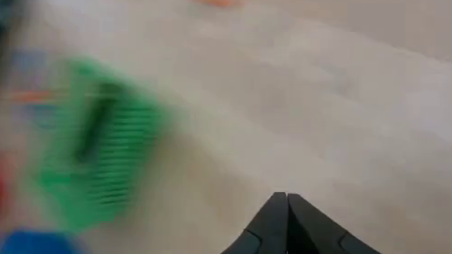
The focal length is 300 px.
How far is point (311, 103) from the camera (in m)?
0.23
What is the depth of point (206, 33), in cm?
29.1
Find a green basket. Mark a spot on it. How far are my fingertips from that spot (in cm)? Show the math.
Where the fingertips would meet: at (289, 204), depth ~ 10.9 cm
Green basket: at (110, 116), depth ~ 31.4 cm
Ahead = object depth - fingertip depth = 31.4 - 10.9 = 20.5 cm
Right of the fingertips ~ -17.1 cm
Down from the fingertips ~ -5.8 cm
Total distance = sqrt(ahead**2 + right**2 + down**2) = sqrt(20.5**2 + (-17.1)**2 + (-5.8)**2) = 27.3 cm
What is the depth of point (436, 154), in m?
0.18
